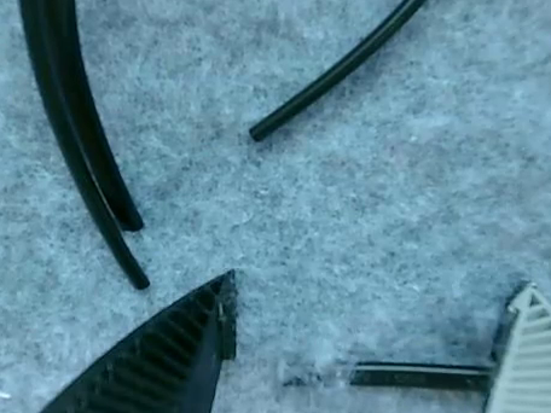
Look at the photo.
> Depth reading at the spot at pixel (121, 0), in centimetres?
11.0 cm.
> need distance the spot at pixel (412, 24) to the spot at pixel (509, 216)
Give it in centimetres.
4.3 cm.
> Depth to the spot at pixel (144, 145), please. Give it in centimetres.
11.6 cm.
> Find the depth of the spot at pixel (509, 216). Give it in centimetres.
11.1 cm.
> From this vantage point, how far off is the spot at pixel (412, 24), in centimetres?
10.6 cm.
> How far from the camera would you say the spot at pixel (264, 76) is, in centimetres?
11.1 cm.
> what depth is the spot at pixel (405, 117) at
Give it in centimetres.
10.9 cm.
